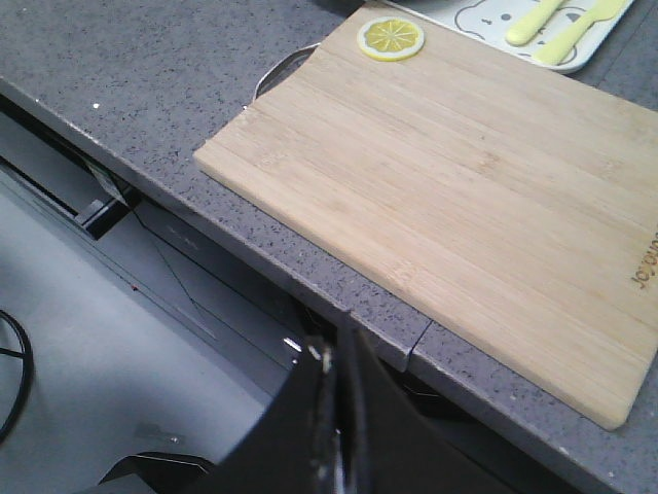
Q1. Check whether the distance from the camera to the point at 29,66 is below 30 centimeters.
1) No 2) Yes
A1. 1) No

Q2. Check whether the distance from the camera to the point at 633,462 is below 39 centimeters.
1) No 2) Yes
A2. 2) Yes

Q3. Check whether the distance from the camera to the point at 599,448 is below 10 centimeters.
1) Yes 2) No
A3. 2) No

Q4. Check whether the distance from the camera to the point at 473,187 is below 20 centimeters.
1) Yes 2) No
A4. 2) No

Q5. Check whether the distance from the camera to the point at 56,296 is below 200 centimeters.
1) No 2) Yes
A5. 2) Yes

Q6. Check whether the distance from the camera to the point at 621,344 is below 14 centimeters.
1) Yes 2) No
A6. 2) No

